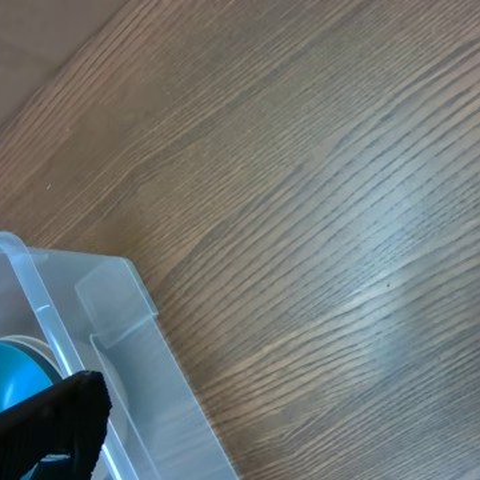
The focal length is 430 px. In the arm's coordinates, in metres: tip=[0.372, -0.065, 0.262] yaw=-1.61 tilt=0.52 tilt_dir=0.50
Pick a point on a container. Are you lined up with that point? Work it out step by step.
Container: pixel (164, 440)
Spot straight below the gripper: (401, 285)
Offset right in the picture ≈ -0.226 m
Offset up in the picture ≈ -0.159 m
Picture right, in the arm's axes = (cos(yaw), sin(yaw)) = (cos(-1.61), sin(-1.61)) = (-0.039, -0.999)
Picture up, in the arm's axes = (-sin(yaw), cos(yaw)) = (0.999, -0.039)
Move = offset right × picture right + offset up × picture up = -0.226 × (-0.039, -0.999) + (-0.159) × (0.999, -0.039) = (-0.150, 0.232) m
New position = tip + move = (0.372, -0.065) + (-0.150, 0.232) = (0.222, 0.167) m
Length of the move = √((-0.150)² + 0.232²) = 0.276 m
Lined up (within 0.02 m)? 0.276 ≥ 0.02, so no
